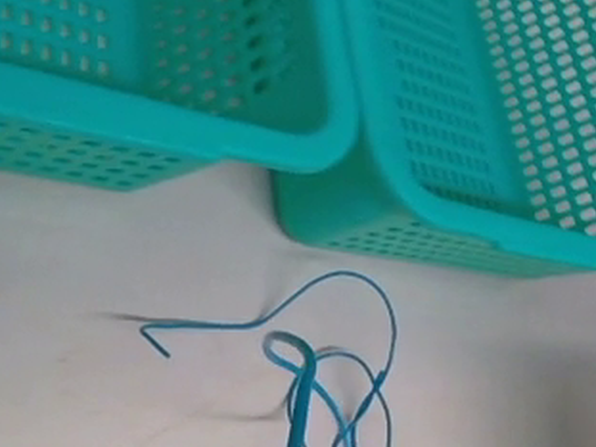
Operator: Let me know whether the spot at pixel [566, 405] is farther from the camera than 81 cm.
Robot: no
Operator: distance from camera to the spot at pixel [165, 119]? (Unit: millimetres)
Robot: Depth: 218 mm.
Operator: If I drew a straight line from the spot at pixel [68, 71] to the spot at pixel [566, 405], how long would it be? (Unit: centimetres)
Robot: They're about 33.9 cm apart.
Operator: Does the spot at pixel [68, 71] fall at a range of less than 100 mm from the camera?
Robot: no
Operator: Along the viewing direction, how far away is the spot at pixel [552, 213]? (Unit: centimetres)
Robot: 47.9 cm, roughly.
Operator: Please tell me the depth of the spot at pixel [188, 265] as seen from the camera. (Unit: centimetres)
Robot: The spot at pixel [188, 265] sits about 33.0 cm away.
